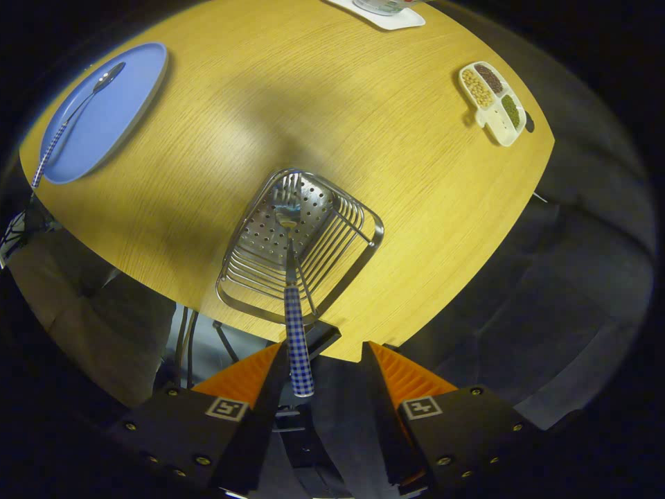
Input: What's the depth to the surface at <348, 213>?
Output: 9.1 inches
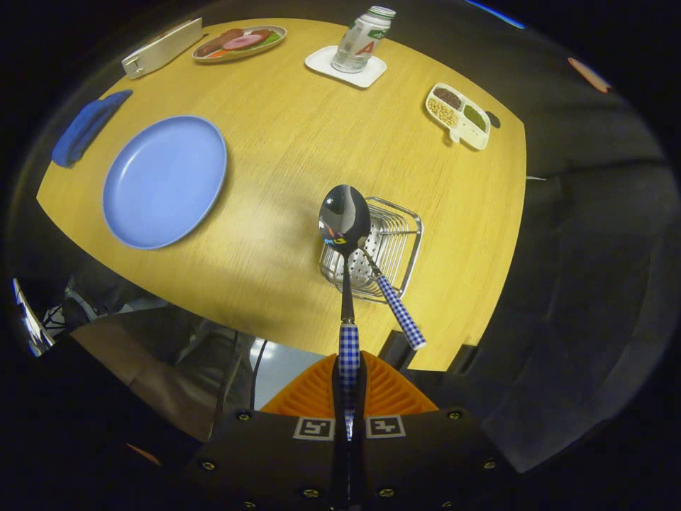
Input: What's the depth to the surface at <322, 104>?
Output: 10.9 inches
